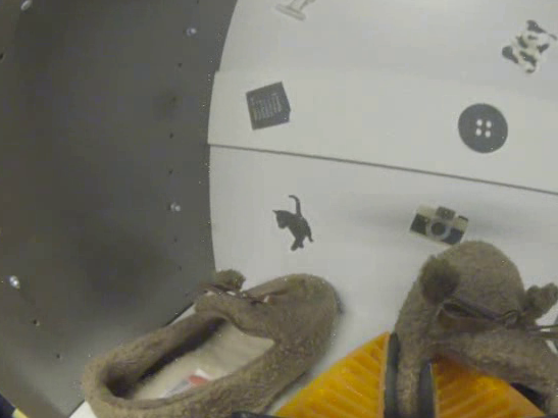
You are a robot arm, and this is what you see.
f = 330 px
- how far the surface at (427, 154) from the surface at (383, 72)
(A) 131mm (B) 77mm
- B
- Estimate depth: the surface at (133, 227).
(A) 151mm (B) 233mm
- B
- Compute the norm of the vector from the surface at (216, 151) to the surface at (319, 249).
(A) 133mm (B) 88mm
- A
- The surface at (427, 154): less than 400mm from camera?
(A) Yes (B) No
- A
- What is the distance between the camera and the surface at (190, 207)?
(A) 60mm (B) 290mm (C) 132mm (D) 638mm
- B
